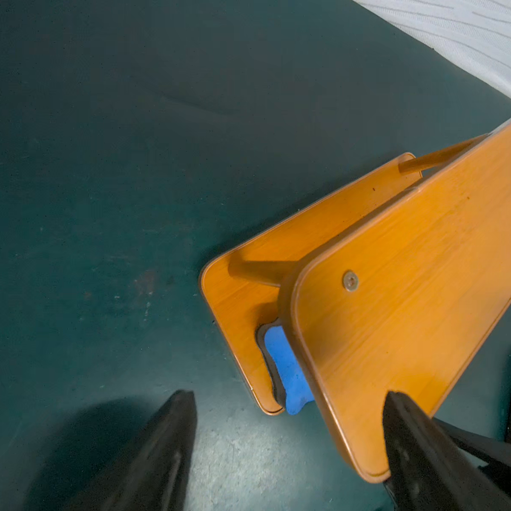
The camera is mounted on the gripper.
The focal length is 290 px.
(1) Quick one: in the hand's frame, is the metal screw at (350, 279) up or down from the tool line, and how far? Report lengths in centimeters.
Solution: up by 2.6
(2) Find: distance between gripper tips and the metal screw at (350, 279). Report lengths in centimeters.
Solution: 4.9
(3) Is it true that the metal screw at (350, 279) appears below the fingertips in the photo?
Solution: no
